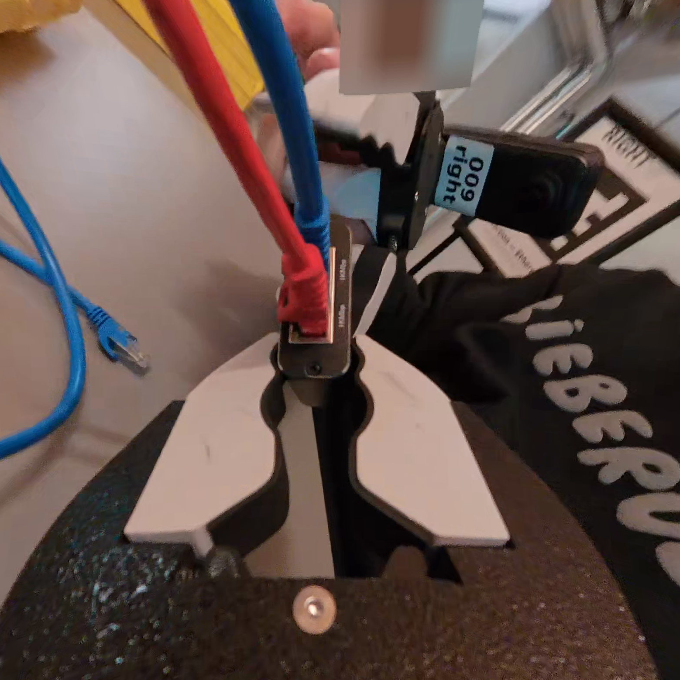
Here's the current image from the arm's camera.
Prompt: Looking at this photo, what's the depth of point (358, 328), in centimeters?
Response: 18.0 cm

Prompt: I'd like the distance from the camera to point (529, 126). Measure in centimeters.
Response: 356.0 cm

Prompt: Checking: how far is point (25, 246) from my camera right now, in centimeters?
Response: 18.3 cm

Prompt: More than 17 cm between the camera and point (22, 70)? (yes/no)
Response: yes

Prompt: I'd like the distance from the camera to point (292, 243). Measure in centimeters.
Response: 8.2 cm

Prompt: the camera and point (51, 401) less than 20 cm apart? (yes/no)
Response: yes

